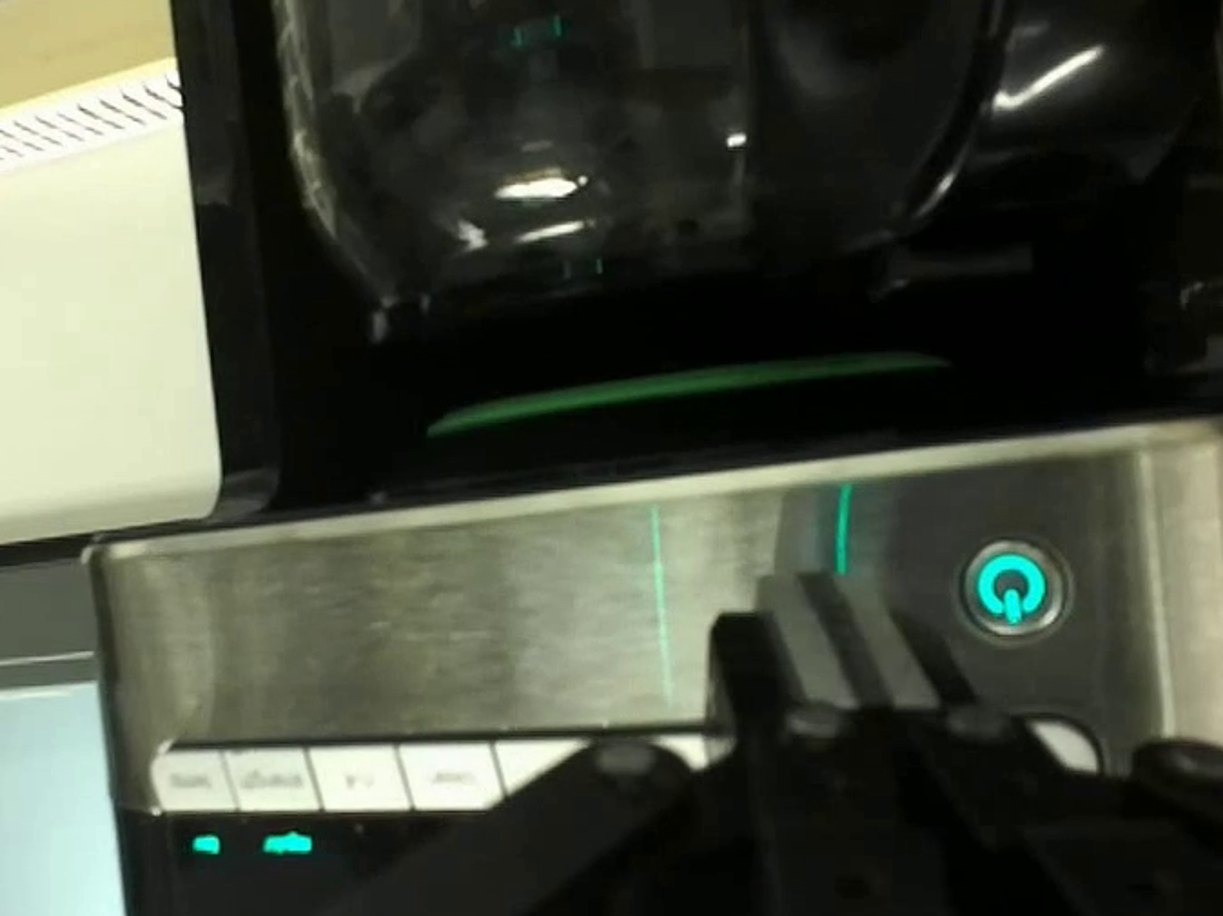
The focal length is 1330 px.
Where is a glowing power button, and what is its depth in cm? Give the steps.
Pixel: (1011, 592)
Opposite edges: (960, 589), (1066, 589)
Apparent size = 1066 - 960 = 106 px
True size ≈ 1.2 cm
Depth = focal length × true size / apparent size = 1330 × 1.2 / 106 = 15.1 cm
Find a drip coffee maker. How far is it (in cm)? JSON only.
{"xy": [521, 613], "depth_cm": 19.3}
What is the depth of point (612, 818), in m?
0.113
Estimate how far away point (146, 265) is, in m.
0.707
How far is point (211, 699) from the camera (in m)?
0.217
